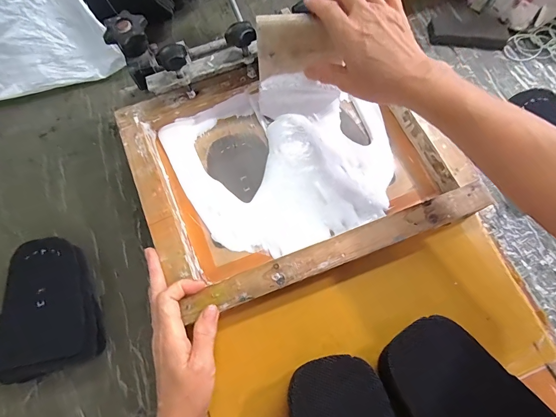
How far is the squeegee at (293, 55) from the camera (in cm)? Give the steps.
Endpoints: (297, 13), (297, 114)
Physical size ≈ 11.5 cm
Size in pixels = 114 - 13 = 101 px
Focal length ≈ 330 px
Depth = focal length × physical size / size in pixels = 330 × 11.5 / 101 = 37.6 cm
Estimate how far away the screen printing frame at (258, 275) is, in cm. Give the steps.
Endpoints: (163, 270), (463, 156)
Physical size ≈ 38.0 cm
Size in pixels = √((463 - 163)² + (270 - 156)²) = 321 px
Depth = focal length × physical size / size in pixels = 330 × 38.0 / 321 = 39.1 cm
